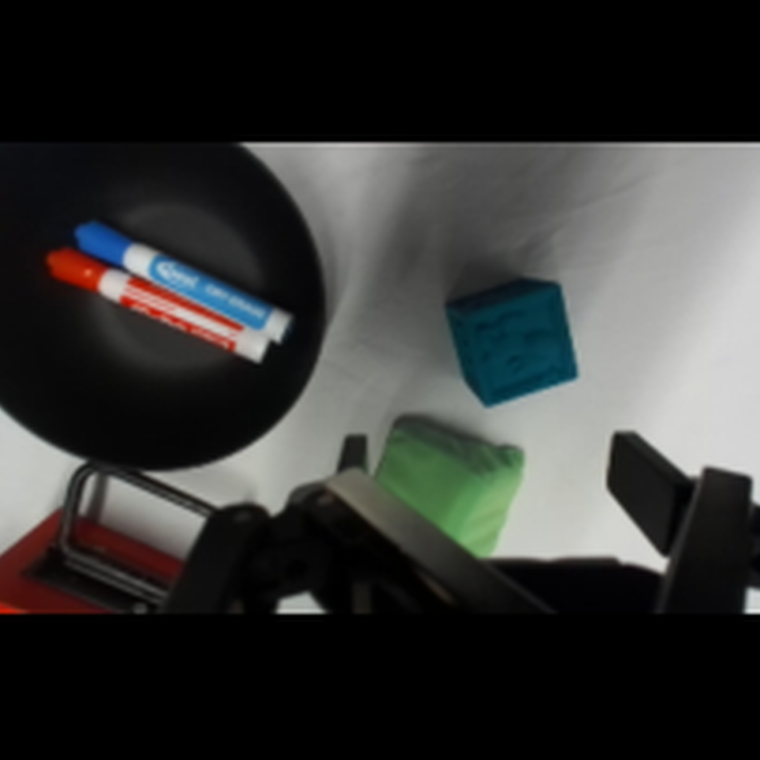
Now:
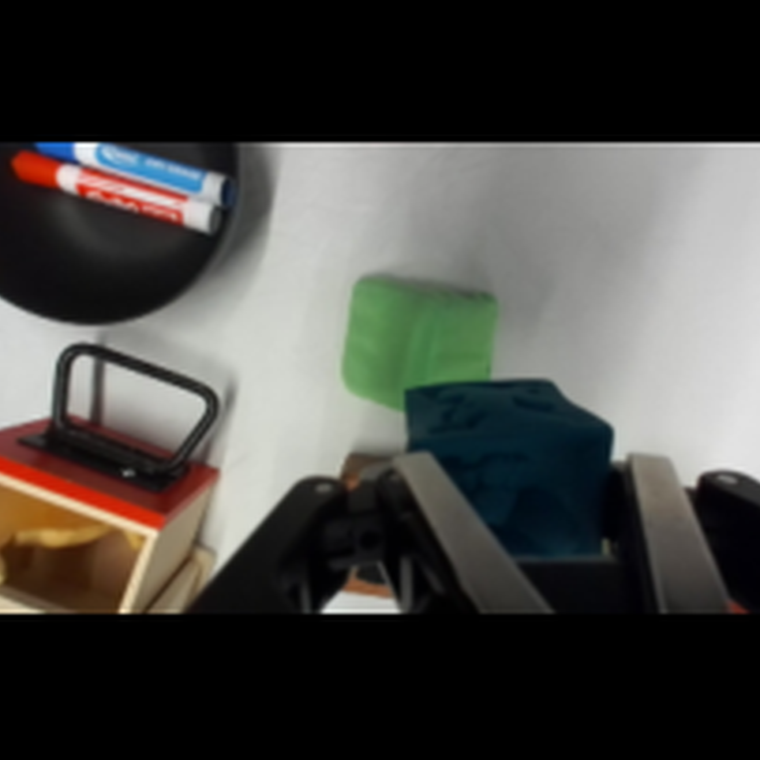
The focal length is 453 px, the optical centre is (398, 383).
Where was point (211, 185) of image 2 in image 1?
[275, 324]
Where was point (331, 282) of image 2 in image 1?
[370, 417]
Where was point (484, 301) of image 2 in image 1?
[516, 463]
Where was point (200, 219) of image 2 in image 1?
[253, 350]
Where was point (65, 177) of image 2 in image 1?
[109, 285]
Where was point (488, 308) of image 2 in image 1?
[519, 470]
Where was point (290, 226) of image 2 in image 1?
[339, 359]
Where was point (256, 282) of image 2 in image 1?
[294, 406]
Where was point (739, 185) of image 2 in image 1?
[749, 389]
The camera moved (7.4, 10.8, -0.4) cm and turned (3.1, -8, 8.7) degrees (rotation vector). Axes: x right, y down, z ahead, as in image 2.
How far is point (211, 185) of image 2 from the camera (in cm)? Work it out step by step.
Same point in image 1: (275, 324)
Lens distortion: small
Without the rotation = (275, 324) rotated by (-3.1, 8, -8.7) degrees = (336, 364)
Shift in y = 364 - 185 = 179 px
Pixels from centre = 364 - 383 = -19 px
Depth = (focal length · move down - pixels from centre · move ahead) / shift = (453 · 10.8 - (-19) · (-0.4)) / 179 = (4892.4 - 7.6) / 179 = 4884.8 / 179 = 27.3 cm
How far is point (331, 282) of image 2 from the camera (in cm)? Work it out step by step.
Same point in image 1: (370, 417)
Lens distortion: small
Without the rotation = (370, 417) rotated by (-3.1, 8, -8.7) degrees = (441, 441)
Shift in y = 441 - 282 = 159 px
Pixels from centre = 441 - 383 = 58 px
Depth = (focal length · move down - pixels from centre · move ahead) / shift = (453 · 10.8 - 58 · (-0.4)) / 159 = (4892.4 - (-23.2)) / 159 = 4915.6 / 159 = 30.9 cm
